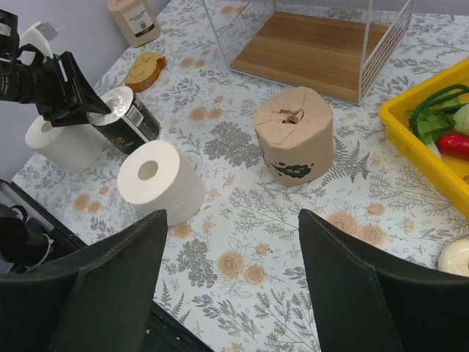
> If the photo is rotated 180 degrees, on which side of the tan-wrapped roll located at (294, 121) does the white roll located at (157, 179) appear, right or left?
right
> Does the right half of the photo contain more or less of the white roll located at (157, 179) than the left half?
less
